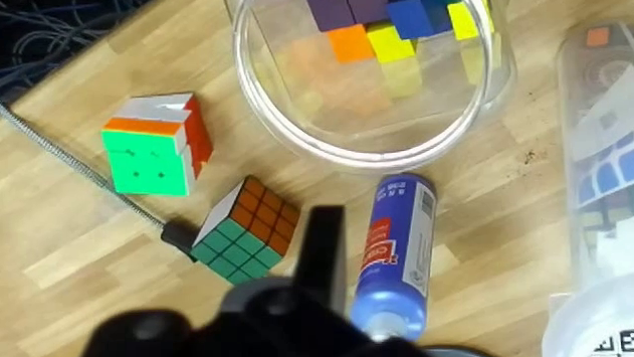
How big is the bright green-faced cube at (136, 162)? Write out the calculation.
Actual size: about 5.7 cm
Edge pixels: (109, 161), (186, 165)
Apparent size = sqrt((186 - 109)^2 + (165 - 161)^2) = 77 px
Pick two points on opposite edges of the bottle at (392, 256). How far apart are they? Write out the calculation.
Actual size: about 4.7 cm
Edge pixels: (364, 254), (430, 260)
Apparent size = sqrt((430 - 364)^2 + (260 - 254)^2) = 66 px
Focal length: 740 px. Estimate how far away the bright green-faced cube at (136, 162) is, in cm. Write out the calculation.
Distance = focal length * actual size / apparent size = 740 * 5.7 / 77 = 54.8 cm
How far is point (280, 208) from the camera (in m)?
0.601
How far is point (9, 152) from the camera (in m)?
0.619
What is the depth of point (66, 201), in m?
0.641
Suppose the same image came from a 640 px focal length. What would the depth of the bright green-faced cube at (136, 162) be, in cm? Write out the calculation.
Distance = focal length * actual size / apparent size = 640 * 5.7 / 77 = 47.4 cm
